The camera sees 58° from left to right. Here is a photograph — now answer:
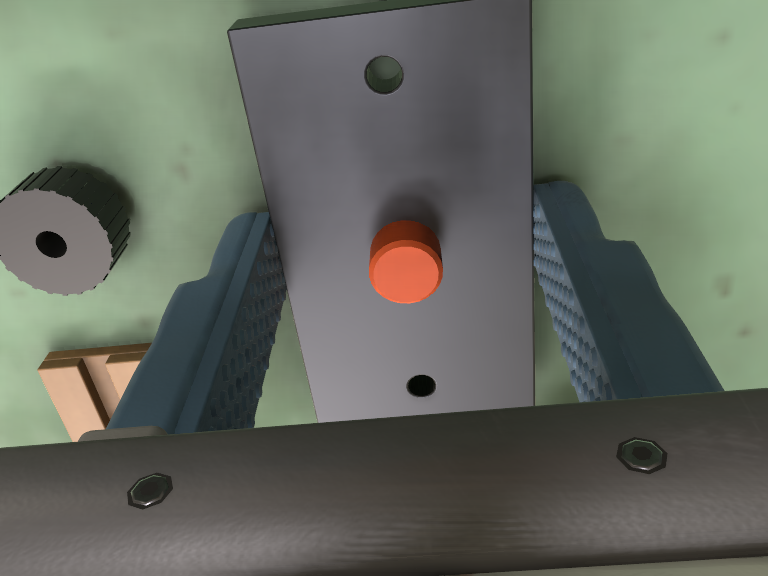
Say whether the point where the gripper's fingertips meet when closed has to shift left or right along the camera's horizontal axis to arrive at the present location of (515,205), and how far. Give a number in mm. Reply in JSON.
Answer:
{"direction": "right", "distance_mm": 24}

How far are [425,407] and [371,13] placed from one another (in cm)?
9.9

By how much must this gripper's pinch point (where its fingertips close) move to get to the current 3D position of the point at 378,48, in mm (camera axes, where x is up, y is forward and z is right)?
(34, -29, -6)

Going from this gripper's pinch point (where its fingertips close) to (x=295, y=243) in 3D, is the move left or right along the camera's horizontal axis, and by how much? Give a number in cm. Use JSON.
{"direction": "left", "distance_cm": 2.5}

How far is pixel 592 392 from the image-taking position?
0.111 metres

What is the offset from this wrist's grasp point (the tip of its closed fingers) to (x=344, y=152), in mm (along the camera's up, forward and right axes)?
(16, -17, -13)

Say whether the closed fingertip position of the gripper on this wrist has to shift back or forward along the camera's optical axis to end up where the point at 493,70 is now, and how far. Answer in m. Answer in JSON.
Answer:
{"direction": "back", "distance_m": 0.027}

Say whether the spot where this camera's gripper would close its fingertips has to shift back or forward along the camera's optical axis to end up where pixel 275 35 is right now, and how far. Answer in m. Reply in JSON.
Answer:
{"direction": "back", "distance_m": 0.030}

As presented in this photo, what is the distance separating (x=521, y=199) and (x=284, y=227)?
2.06 inches

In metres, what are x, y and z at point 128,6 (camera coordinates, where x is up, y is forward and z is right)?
(0.058, 0.143, -0.052)

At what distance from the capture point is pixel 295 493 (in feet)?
0.231

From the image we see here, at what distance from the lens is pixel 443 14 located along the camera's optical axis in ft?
0.430

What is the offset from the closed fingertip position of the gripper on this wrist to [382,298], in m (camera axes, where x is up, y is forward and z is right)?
(-0.015, 0.002, -0.005)

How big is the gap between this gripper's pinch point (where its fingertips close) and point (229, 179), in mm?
43

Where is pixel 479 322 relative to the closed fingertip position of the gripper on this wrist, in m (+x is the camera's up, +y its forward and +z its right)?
(-0.021, 0.006, 0.018)

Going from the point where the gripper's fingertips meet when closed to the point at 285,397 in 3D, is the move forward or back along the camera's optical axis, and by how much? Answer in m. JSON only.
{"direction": "forward", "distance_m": 0.036}

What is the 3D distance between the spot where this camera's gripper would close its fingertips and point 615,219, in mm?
51

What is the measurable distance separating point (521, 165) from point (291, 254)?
5.5cm

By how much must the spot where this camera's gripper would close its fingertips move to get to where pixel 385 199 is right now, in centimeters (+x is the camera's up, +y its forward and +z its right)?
(0.7, -1.2, -0.5)

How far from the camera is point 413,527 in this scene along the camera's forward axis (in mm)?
65
